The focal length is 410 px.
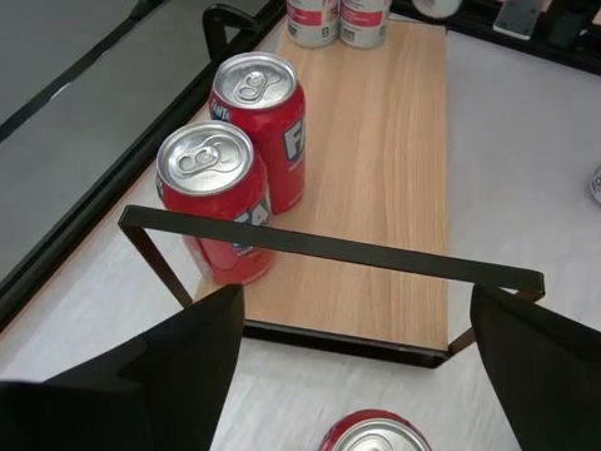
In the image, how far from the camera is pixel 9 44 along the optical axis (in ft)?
6.516

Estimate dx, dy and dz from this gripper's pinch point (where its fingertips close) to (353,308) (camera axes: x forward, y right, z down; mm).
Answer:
(200, 27, 44)

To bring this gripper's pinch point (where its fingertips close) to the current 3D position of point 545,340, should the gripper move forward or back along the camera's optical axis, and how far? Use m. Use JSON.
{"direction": "back", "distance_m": 0.036}

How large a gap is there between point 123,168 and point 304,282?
234 millimetres

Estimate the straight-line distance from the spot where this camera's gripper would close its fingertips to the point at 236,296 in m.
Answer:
0.032

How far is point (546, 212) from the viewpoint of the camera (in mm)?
408

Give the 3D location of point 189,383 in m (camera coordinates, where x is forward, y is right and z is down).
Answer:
(0.073, -0.020, 0.029)

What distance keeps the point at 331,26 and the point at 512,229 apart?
0.964 ft

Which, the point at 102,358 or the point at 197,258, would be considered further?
the point at 197,258

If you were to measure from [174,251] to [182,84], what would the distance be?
161.0 cm

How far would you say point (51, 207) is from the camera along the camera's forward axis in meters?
1.478

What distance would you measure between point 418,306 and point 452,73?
34.7 centimetres

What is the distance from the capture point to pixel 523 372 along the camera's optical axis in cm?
8.0

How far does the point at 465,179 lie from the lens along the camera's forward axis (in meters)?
0.429

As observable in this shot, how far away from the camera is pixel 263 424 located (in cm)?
31.1

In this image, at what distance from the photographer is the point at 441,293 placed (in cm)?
31.6

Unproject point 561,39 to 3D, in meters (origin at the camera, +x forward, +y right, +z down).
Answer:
(0.512, 0.341, -0.243)

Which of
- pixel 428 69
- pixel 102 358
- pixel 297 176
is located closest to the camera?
pixel 102 358

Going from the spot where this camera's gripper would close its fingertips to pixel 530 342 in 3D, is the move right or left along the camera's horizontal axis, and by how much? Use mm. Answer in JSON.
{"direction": "right", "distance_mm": 31}

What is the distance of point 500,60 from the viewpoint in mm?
529

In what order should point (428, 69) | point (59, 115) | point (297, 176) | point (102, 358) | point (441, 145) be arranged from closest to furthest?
point (102, 358)
point (297, 176)
point (441, 145)
point (428, 69)
point (59, 115)

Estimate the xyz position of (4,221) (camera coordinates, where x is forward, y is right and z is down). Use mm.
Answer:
(1455, -1040, -15)

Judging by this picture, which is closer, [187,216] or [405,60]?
[187,216]

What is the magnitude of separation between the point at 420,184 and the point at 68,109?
180.5 cm

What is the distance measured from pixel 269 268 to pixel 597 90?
48.7 centimetres

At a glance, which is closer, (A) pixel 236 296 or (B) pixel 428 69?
(A) pixel 236 296

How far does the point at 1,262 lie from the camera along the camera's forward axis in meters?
1.366
